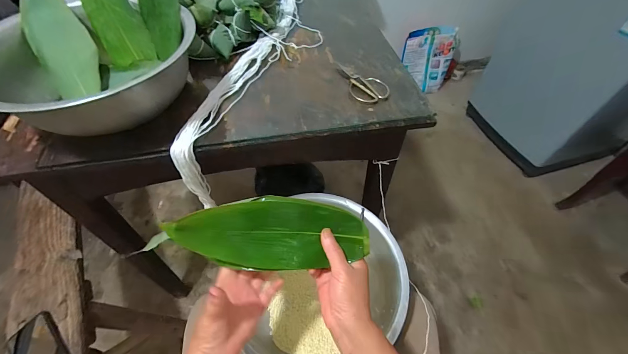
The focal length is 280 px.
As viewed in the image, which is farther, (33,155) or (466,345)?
(466,345)

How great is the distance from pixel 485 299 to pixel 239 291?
107.6 centimetres

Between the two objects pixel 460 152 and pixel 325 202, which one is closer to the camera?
pixel 325 202

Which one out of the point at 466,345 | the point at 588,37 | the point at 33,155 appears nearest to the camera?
the point at 33,155

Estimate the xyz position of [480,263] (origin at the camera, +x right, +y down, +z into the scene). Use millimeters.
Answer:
(684, 355, 1145)

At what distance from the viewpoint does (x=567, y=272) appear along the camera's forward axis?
1.160 metres

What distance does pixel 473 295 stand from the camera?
1.100m

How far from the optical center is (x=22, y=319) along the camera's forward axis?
0.592m

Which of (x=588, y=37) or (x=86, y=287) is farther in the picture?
(x=588, y=37)

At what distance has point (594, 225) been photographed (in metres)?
1.231

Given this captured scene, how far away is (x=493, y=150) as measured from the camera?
1481 millimetres

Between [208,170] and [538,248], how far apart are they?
1.450 metres

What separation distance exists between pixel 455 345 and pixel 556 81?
5.040 feet

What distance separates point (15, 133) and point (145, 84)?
0.268 metres

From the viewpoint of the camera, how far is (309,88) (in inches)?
22.94

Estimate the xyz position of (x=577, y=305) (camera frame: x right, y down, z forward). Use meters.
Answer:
(1.051, 0.511, 1.114)

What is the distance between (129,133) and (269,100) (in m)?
0.264

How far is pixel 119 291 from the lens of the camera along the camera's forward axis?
3.634 feet

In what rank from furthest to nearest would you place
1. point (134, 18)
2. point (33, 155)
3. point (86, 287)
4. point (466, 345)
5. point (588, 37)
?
point (588, 37)
point (466, 345)
point (86, 287)
point (134, 18)
point (33, 155)

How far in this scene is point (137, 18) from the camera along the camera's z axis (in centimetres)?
53.1

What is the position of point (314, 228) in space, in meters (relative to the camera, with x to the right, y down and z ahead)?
(0.001, 0.071, 0.390)

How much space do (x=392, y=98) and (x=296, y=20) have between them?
0.374 metres

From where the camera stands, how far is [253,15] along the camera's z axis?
2.028ft
